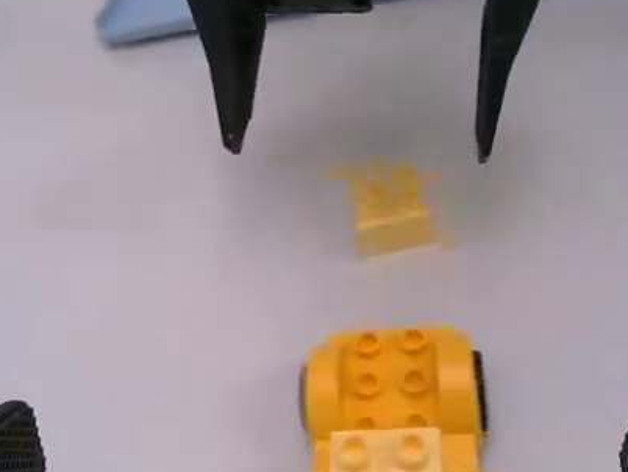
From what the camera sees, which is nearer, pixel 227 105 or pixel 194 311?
pixel 227 105

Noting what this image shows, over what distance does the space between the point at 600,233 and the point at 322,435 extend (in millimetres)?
148

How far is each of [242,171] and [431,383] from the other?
0.179 metres

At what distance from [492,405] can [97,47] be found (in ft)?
1.391

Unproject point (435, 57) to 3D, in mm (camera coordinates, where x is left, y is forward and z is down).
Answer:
(-76, 378, -113)

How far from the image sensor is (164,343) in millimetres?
269

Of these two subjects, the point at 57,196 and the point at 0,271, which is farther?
the point at 57,196

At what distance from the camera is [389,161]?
0.319m

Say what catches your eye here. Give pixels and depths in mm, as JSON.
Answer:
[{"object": "loose yellow brick", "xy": [392, 222], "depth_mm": 264}]

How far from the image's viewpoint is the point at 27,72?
49.1cm

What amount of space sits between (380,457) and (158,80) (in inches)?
13.33

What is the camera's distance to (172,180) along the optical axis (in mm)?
349

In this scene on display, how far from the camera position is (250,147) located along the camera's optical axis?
35.3cm

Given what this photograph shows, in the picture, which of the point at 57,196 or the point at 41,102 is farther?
the point at 41,102

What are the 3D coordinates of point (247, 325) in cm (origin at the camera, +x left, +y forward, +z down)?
(2.8, 26.5, 3.8)

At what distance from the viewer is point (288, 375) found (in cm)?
24.4

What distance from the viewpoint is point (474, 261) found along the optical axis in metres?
0.262

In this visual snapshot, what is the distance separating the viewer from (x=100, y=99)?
0.433 metres
